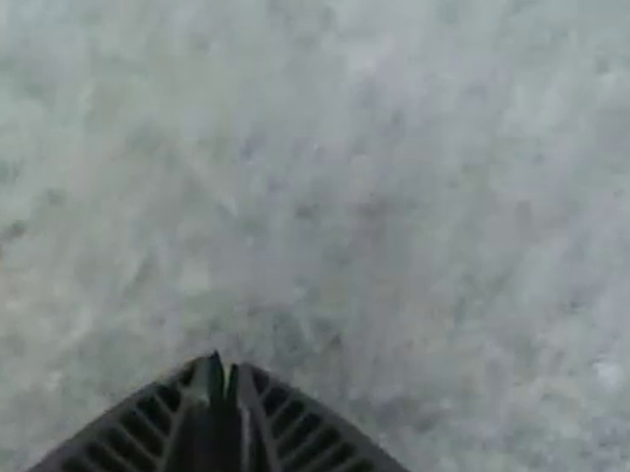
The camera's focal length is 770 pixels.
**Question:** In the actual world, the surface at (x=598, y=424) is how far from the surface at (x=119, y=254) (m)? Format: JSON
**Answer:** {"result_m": 0.132}

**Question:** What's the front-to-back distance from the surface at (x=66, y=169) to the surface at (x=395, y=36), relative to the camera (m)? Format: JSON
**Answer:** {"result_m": 0.053}

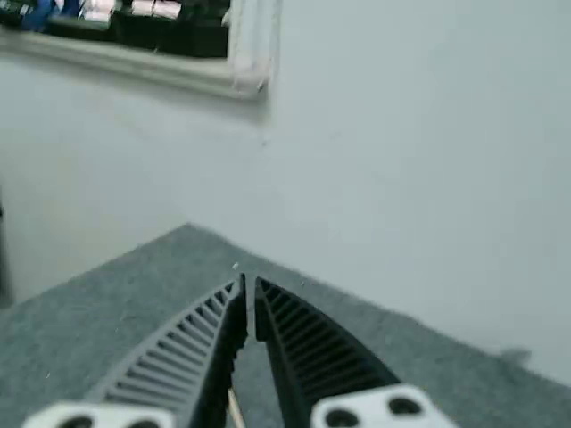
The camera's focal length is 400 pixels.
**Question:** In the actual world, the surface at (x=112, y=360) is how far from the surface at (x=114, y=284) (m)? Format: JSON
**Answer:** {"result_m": 0.121}

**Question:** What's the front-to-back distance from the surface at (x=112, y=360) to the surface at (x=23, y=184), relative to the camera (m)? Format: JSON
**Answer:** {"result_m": 0.656}

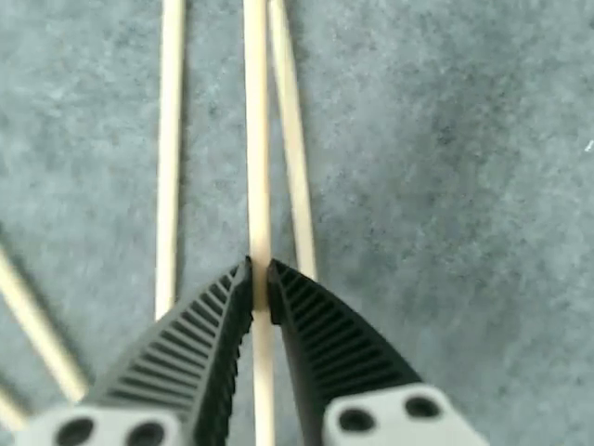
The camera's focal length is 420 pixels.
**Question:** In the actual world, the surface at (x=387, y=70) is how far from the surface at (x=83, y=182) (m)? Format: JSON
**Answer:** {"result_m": 0.106}

